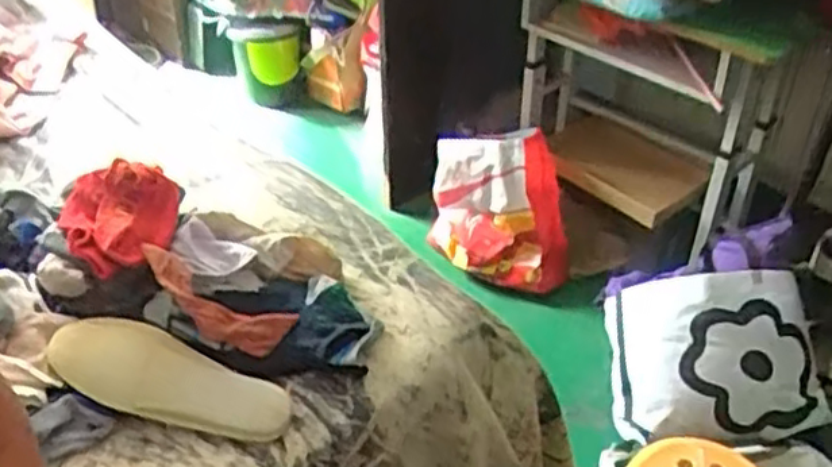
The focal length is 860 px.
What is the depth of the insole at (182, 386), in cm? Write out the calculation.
Endpoints: (46, 346), (290, 411)
True size ≈ 24.3 cm
Apparent size = sqrt((290 - 46)^2 + (411 - 346)^2) = 253 px
Depth = focal length * true size / apparent size = 860 * 24.3 / 253 = 82.6 cm
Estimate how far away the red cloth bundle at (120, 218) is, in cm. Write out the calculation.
Endpoints: (65, 243), (180, 187)
True size ≈ 13.3 cm
Apparent size = sqrt((180 - 65)^2 + (243 - 187)^2) = 128 px
Depth = focal length * true size / apparent size = 860 * 13.3 / 128 = 89.4 cm
